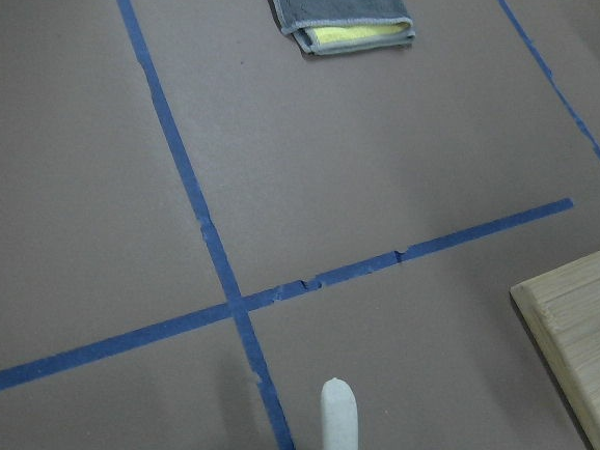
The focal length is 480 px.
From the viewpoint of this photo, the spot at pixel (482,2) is 52.2 cm away.
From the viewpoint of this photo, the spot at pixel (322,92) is 39.7 cm away.
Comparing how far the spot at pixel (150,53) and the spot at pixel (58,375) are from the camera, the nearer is the spot at pixel (58,375).
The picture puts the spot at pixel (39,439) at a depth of 23.8 cm.
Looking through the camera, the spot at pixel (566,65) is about 52.3 cm away.
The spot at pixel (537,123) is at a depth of 46.6 cm.
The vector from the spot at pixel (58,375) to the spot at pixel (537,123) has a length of 45.0 cm.
